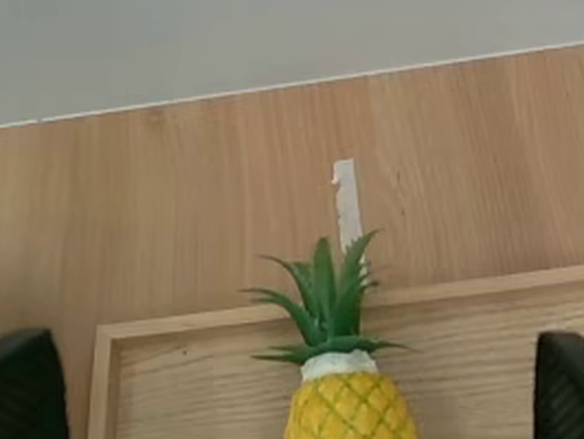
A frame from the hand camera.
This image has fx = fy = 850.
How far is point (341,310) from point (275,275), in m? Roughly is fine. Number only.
0.08
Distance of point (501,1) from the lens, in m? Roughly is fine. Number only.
0.45
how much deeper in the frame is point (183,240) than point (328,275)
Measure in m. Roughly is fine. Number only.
0.09
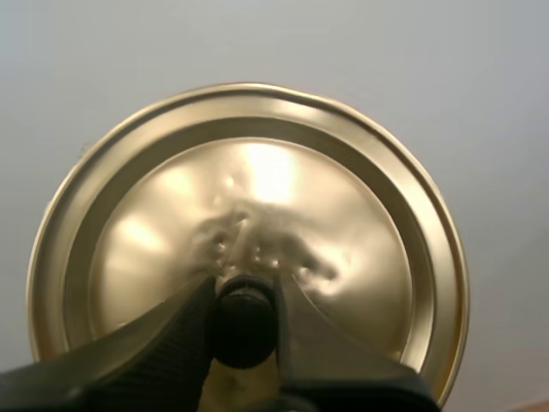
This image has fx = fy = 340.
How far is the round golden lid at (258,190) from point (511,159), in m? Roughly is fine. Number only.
0.40
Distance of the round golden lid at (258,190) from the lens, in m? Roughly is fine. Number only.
0.14
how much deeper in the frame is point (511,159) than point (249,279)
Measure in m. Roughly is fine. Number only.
0.29
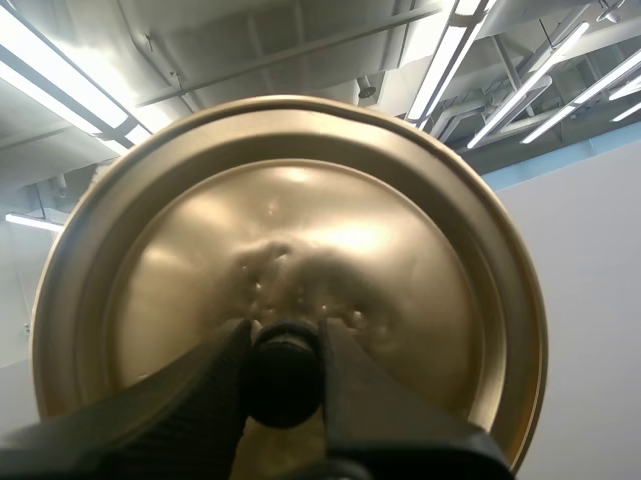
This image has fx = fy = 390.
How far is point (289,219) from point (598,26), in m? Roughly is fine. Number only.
3.90
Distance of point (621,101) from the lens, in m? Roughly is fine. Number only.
4.69
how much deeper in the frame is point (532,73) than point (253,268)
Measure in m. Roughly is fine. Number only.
3.32
